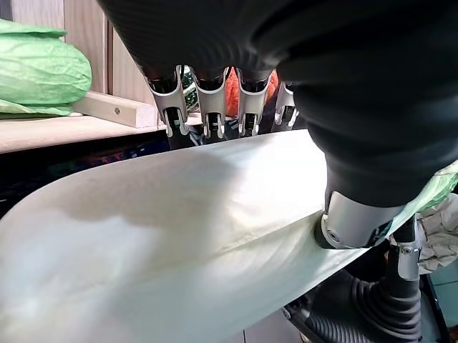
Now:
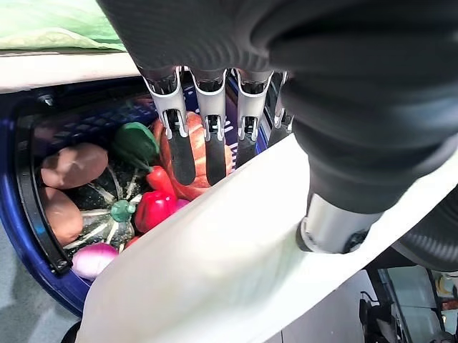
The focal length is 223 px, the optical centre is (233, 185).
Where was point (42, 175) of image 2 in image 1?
out of view
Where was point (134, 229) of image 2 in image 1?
hidden
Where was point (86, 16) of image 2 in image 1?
[19, 83]
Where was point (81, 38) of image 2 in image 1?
[11, 104]
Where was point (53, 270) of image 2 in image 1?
out of view
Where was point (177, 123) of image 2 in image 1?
on the gripper
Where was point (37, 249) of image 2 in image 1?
out of view
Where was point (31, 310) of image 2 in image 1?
out of view
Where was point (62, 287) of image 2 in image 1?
out of view
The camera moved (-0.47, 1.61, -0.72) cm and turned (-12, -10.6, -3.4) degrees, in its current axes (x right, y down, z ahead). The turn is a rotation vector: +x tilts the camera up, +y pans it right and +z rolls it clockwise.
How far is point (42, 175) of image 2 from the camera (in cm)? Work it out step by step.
In image 1: out of view, so can't triangulate
Depth by eye ≈ 32.6 cm
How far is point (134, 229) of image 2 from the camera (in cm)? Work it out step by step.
In image 1: hidden, so can't triangulate
Depth by eye ≈ 44.2 cm
